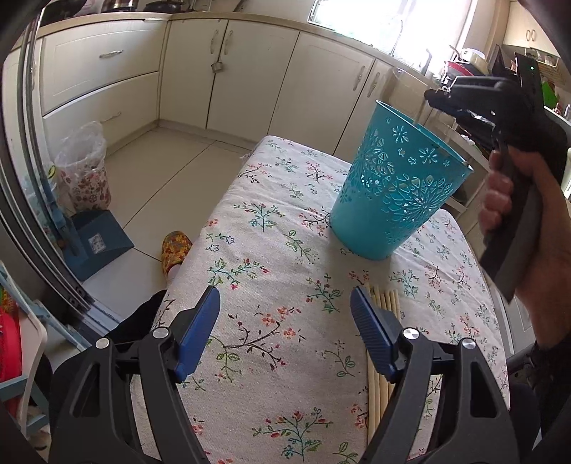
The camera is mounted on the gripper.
Query: How much is the distance from the point at (x=233, y=220) to the teal perforated plastic basket seen at (x=395, y=192)? Report lengths in centimetres. No need to be exact. Answer in a sentence.
Result: Between the point at (x=233, y=220) and the teal perforated plastic basket seen at (x=395, y=192), the distance is 17 centimeters.
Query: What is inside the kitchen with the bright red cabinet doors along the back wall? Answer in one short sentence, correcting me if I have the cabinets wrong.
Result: The cabinet doors along the back wall are white or cream, not bright red.
Query: What's the z-distance of the point at (x=272, y=63) from the camera? Report lengths in centimetres. No need to be exact. Answer in a sentence.
Result: The camera sees the point at (x=272, y=63) at a depth of 83 centimeters.
Query: Say which is more distant from the camera: the teal perforated plastic basket seen at (x=395, y=192) or the floral tablecloth seen at (x=271, y=250). Answer in a sentence.
Result: Comparing how far the teal perforated plastic basket seen at (x=395, y=192) and the floral tablecloth seen at (x=271, y=250) are from the camera, the farther is the floral tablecloth.
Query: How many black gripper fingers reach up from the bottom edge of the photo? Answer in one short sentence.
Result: Two black gripper fingers reach up from the bottom edge.
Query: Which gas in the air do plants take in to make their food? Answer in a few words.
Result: Carbon dioxide
Query: what depth is the point at (x=270, y=59) at
Report lengths in centimetres. No need to be exact. Answer in a sentence.
Result: The point at (x=270, y=59) has a depth from the camera of 82 centimeters.
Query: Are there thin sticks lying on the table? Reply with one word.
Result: Yes
